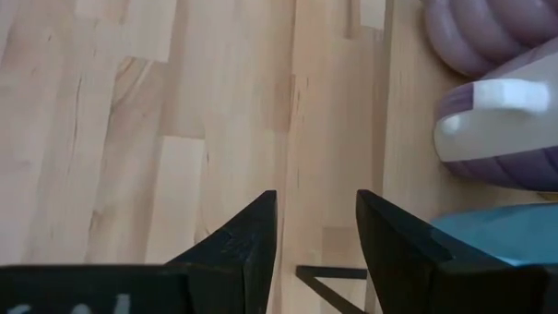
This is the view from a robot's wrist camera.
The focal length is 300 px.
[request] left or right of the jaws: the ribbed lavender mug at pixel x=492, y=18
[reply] right
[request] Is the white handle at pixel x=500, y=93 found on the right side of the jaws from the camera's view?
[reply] yes
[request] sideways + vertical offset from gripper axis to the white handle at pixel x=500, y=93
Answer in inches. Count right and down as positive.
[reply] 3.5, -1.2
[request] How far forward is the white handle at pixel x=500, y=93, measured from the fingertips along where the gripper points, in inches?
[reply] 1.9
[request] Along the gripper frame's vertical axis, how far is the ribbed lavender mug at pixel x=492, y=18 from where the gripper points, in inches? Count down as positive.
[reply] -2.6
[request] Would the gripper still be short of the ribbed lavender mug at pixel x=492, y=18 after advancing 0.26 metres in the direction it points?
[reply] no
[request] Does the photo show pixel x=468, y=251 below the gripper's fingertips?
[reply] yes
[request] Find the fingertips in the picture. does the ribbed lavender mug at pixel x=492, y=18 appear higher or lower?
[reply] higher
